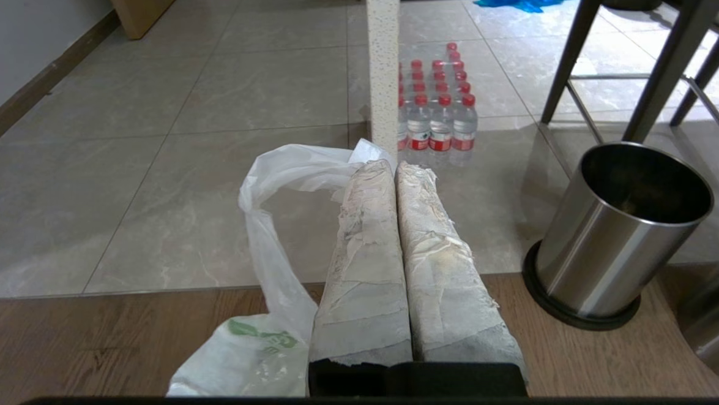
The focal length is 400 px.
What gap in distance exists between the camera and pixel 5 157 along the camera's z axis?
1.266m

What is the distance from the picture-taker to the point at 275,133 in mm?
1293

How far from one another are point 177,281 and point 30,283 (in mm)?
346

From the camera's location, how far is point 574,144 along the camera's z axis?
1194 millimetres

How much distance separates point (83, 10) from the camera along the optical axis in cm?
181.6

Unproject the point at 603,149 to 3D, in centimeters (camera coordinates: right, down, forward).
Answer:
(44.0, -9.5, 71.5)

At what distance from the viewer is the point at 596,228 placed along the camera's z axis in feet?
2.135

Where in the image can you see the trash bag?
(259,319)

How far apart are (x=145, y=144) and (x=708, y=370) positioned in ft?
5.028

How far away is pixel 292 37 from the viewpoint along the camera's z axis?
1.845 metres

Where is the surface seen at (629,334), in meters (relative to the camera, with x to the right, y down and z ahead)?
(0.527, 0.258, 0.776)

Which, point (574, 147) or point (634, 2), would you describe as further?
point (634, 2)

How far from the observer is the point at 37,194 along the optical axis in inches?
44.50

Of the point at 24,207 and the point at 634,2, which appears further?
the point at 634,2

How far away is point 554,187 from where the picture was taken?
106.7 centimetres

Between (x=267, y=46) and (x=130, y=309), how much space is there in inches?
52.34

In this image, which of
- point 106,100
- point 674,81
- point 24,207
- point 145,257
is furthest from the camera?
point 106,100

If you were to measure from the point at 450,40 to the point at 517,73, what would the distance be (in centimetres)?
37.9
